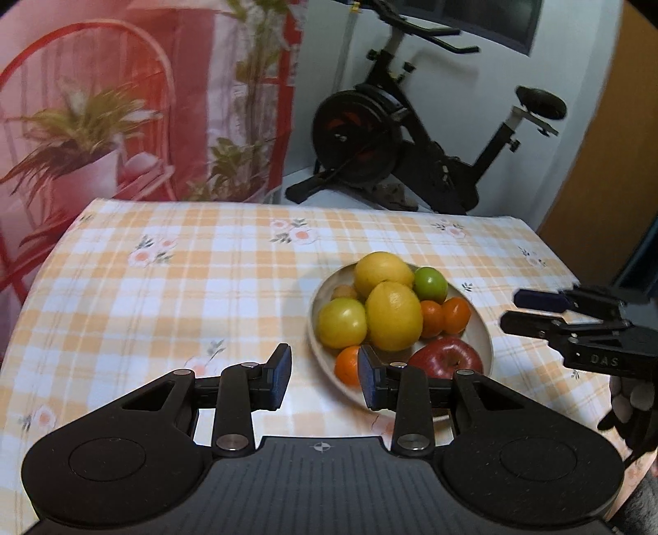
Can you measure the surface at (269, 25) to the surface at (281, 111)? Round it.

Approximately 29 cm.

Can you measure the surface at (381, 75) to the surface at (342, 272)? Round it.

Approximately 114 cm.

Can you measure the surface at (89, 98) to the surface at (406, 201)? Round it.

Approximately 141 cm.

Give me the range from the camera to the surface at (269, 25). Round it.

Approximately 59 cm.

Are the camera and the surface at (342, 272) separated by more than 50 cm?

No.

